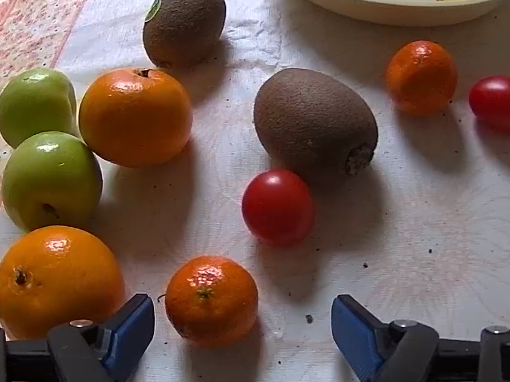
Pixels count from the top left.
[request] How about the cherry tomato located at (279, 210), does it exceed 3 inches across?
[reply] no
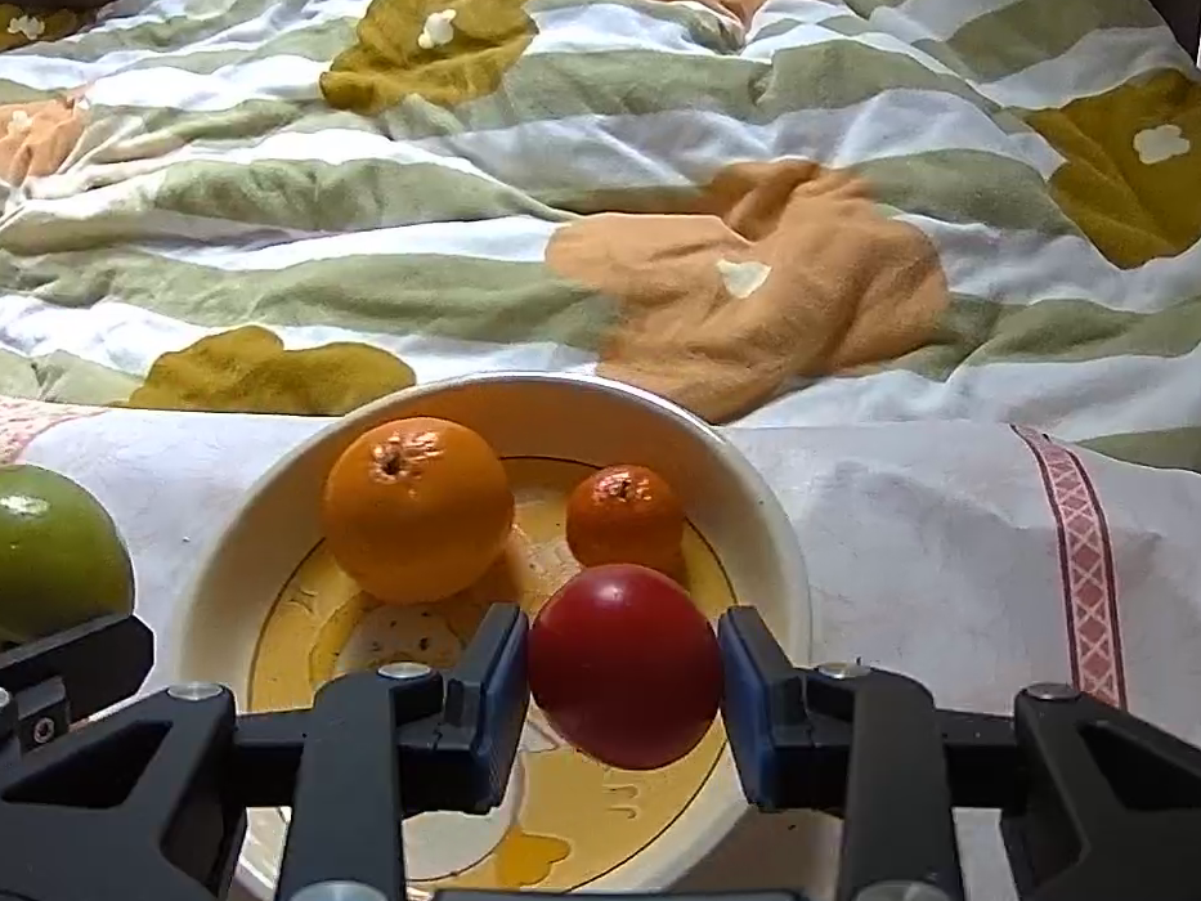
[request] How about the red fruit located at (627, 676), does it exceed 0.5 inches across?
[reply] yes
